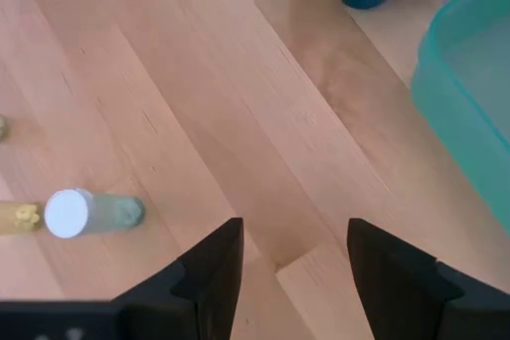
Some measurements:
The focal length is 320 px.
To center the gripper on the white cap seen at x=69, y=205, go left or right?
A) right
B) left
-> B) left
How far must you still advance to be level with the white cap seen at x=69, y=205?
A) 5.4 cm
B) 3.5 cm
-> A) 5.4 cm
